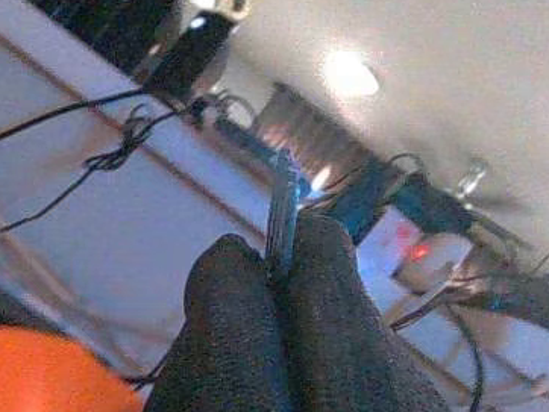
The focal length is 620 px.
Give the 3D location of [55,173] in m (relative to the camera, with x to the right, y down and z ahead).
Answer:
(-0.194, -0.028, 0.525)

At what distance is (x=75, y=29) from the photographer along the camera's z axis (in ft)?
1.95

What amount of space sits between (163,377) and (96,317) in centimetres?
47.1

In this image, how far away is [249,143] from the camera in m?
0.50

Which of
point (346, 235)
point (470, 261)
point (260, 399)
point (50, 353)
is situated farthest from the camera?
point (470, 261)

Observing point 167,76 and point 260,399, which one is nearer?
point 260,399

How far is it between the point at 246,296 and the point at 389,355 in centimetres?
2.0

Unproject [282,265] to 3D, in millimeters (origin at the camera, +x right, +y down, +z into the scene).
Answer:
(1, 9, 89)

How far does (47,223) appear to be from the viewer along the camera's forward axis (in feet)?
1.71

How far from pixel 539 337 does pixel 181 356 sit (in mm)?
541

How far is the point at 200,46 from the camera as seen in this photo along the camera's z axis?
585 mm

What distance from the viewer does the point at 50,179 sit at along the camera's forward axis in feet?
1.72

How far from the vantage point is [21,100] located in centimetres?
52.3

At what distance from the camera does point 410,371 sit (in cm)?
6.9

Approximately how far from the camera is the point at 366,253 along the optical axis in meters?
0.62

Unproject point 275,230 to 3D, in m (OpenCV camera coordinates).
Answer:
(0.000, 0.004, 0.092)

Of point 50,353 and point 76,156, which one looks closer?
point 50,353

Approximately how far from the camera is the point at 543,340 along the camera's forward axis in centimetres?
54.6

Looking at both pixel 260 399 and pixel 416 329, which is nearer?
pixel 260 399

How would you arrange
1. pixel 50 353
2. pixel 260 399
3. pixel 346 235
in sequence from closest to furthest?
pixel 260 399
pixel 346 235
pixel 50 353

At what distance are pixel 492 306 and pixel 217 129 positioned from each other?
30.5cm

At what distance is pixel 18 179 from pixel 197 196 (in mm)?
159
